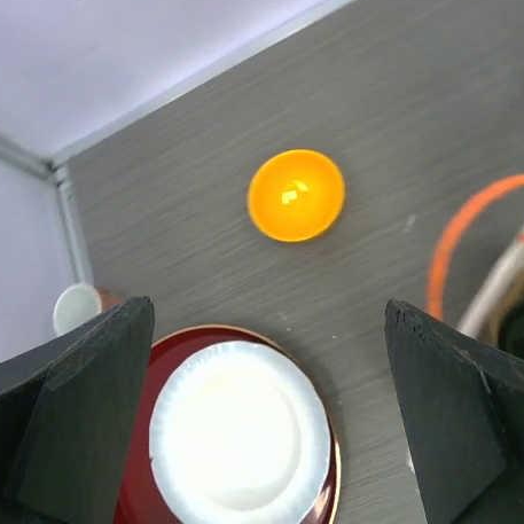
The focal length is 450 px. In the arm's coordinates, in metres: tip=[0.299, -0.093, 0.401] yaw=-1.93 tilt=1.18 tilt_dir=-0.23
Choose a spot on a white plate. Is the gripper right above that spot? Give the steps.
White plate: pixel (240, 437)
Spot straight below the gripper: (376, 360)
Gap right in the picture ≈ -0.155 m
Gap up in the picture ≈ -0.084 m
Picture right, in the arm's axes = (cos(yaw), sin(yaw)) = (cos(-1.93), sin(-1.93)) = (-0.352, -0.936)
Picture up, in the arm's axes = (-sin(yaw), cos(yaw)) = (0.936, -0.352)
Move = gap right × picture right + gap up × picture up = -0.155 × (-0.352, -0.936) + (-0.084) × (0.936, -0.352) = (-0.024, 0.175) m
New position = tip + move = (0.299, -0.093) + (-0.024, 0.175) = (0.275, 0.082) m
Distance to move = √((-0.024)² + 0.175²) = 0.177 m
Lined up (within 0.02 m)? 0.177 ≥ 0.02, so no
